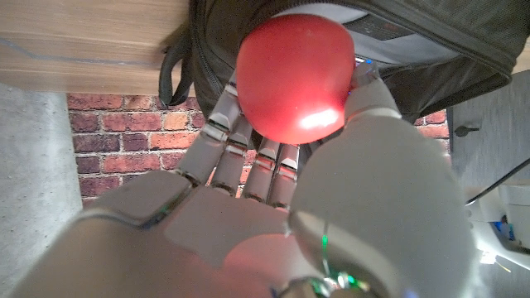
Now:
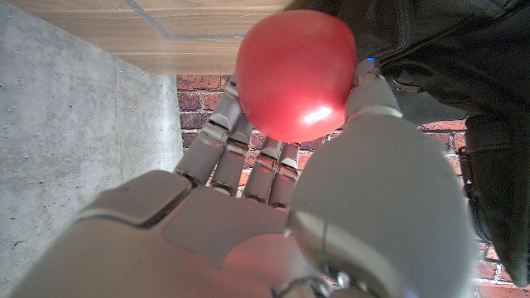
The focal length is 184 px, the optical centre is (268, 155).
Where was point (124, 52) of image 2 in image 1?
out of view
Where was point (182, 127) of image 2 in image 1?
[76, 151]
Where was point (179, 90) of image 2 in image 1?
[70, 110]
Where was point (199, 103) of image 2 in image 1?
[97, 124]
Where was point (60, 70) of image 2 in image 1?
out of view
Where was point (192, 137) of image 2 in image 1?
[90, 161]
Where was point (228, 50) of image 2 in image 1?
[120, 73]
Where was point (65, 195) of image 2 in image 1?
out of view
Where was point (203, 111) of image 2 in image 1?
[103, 132]
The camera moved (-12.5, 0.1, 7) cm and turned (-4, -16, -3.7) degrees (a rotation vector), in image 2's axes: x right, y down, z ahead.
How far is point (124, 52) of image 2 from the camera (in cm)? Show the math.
Match in image 1: out of view, so can't triangulate
Depth: about 50.6 cm
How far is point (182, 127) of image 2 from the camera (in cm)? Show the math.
Match in image 1: (76, 151)
Lens distortion: small
With the camera's turn undone = (76, 151) rotated by (4, 16, 3.7) degrees = (161, 132)
Parallax in x = 161 - 182 = -21 px
Pixels from centre = 161 - 268 = -107 px
Depth = (focal length * move right - pixels from centre * move ahead) / parallax = (184 * (-12.5) - (-107) * 7) / (-21) = (-2300 - (-749)) / (-21) = -1551 / (-21) = 73.9 cm
